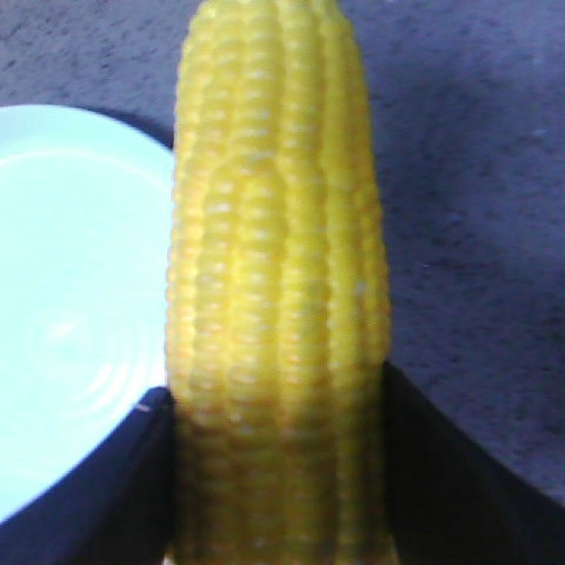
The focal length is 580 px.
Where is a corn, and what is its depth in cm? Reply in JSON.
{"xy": [273, 284], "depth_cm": 10.0}
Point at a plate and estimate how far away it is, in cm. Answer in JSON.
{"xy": [14, 331], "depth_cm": 24.0}
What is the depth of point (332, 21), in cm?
11.5
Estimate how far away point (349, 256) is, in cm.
10.5
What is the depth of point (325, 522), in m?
0.085
